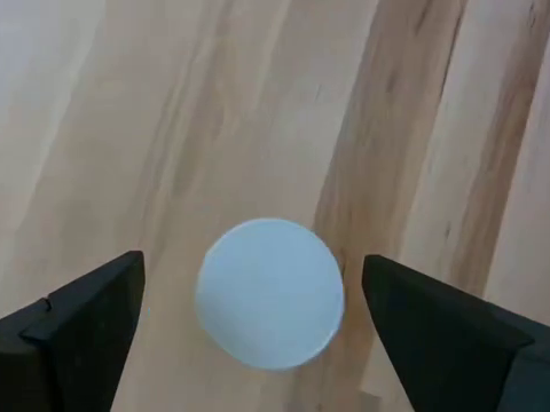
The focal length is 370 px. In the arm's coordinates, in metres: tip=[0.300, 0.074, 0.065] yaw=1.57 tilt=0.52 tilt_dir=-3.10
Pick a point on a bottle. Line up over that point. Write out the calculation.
Bottle: at (270, 293)
Where the gripper would land: (259, 273)
Gap right in the picture ≈ 0.003 m
Gap up in the picture ≈ -0.006 m
Picture right, in the arm's axes = (cos(yaw), sin(yaw)) = (cos(1.57), sin(1.57)) = (0.001, 1.000)
Picture up, in the arm's axes = (-sin(yaw), cos(yaw)) = (-1.000, 0.001)
Move = gap right × picture right + gap up × picture up = 0.003 × (0.001, 1.000) + (-0.006) × (-1.000, 0.001) = (0.006, 0.003) m
New position = tip + move = (0.300, 0.074) + (0.006, 0.003) = (0.306, 0.077) m
Distance to move = √(0.006² + 0.003²) = 0.007 m
Lined up to begin with (within 0.02 m)? 0.007 < 0.02, so yes
